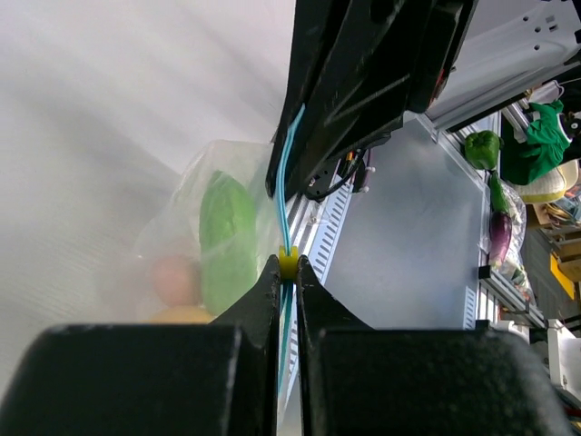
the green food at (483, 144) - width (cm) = 7.5
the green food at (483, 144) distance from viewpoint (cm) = 83.5
